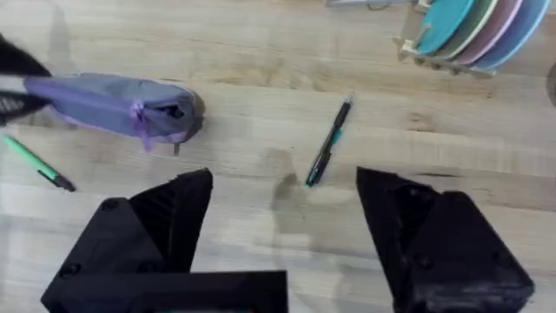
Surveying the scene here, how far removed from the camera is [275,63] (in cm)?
47.0

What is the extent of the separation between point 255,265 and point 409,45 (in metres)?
0.372

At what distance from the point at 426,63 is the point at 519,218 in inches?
9.47

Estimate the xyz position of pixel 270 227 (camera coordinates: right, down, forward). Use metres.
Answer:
(-0.016, 0.105, 0.443)

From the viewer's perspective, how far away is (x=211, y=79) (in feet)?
1.558

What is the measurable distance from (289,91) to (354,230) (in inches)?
8.52

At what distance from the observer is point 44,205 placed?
474 millimetres

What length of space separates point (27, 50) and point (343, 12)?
1.639 feet

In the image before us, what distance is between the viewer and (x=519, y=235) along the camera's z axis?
16.33 inches

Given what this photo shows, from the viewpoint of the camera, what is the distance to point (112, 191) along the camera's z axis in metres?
0.468

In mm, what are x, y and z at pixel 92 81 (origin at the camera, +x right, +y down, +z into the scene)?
(-246, -92, 413)

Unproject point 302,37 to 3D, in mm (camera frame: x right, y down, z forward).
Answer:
(31, -169, 471)

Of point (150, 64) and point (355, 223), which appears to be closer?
point (355, 223)

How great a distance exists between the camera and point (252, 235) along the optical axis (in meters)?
0.444

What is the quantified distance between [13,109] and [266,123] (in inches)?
12.85

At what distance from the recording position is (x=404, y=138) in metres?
0.441

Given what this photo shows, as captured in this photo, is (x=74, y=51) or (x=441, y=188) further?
(x=74, y=51)

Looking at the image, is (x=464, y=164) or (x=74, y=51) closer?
(x=464, y=164)

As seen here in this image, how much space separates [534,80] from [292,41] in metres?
0.340

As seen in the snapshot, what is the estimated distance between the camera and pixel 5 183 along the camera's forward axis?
48.3 centimetres

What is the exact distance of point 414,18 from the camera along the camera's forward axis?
460 millimetres
